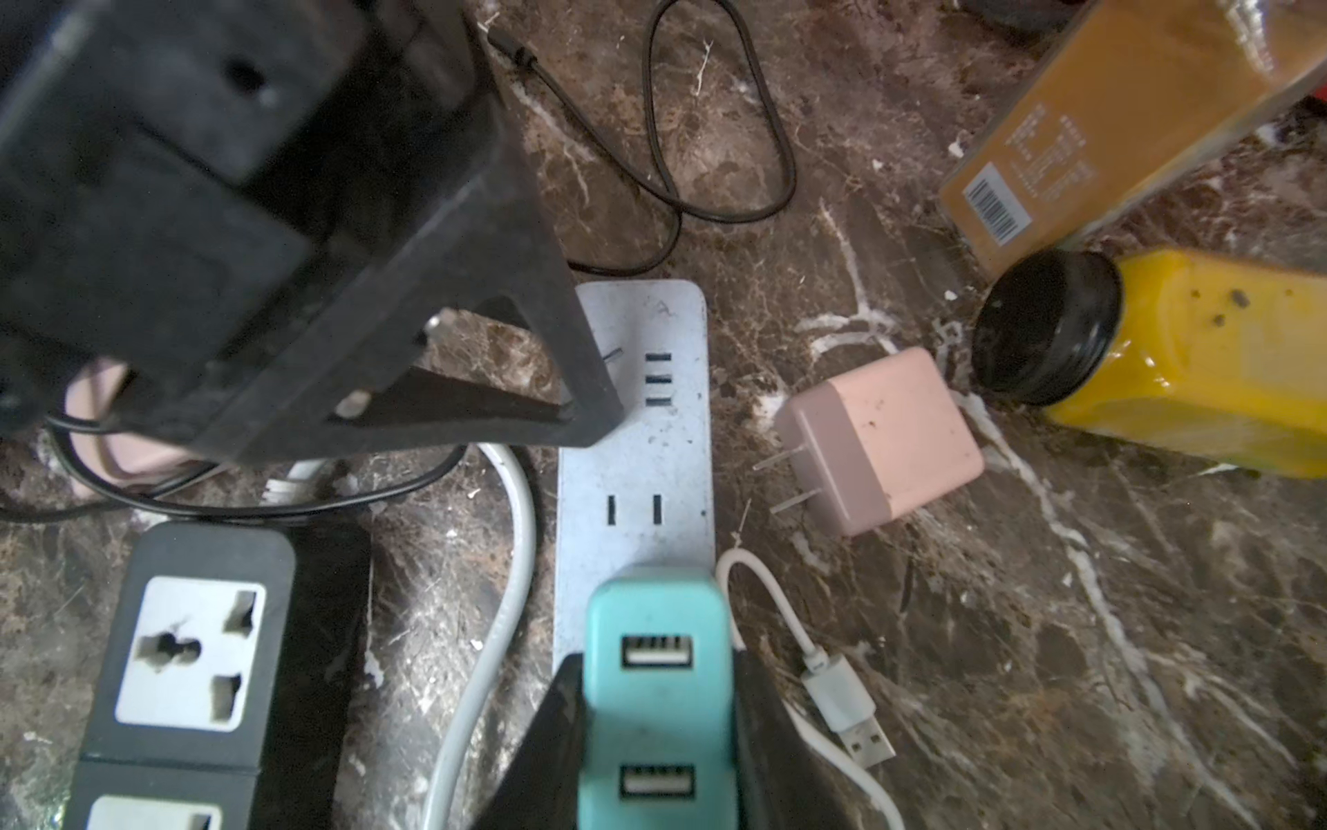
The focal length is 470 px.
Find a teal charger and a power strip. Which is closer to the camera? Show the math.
Teal charger: pixel (656, 765), depth ~ 7.7 cm
Power strip: pixel (633, 485), depth ~ 12.9 cm
Depths: 7.7 < 12.9
Answer: teal charger
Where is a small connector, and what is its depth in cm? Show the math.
Location: (845, 704)
Edge pixels: (816, 654), (879, 762)
Size in the image = sqrt((879 - 816)**2 + (762 - 654)**2) = 125 px
Real size ~ 3.7 cm
Depth = focal length * real size / size in the image = 470 * 3.7 / 125 = 13.9 cm
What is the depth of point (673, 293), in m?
0.141
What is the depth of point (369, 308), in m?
0.063
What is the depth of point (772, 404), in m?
0.163
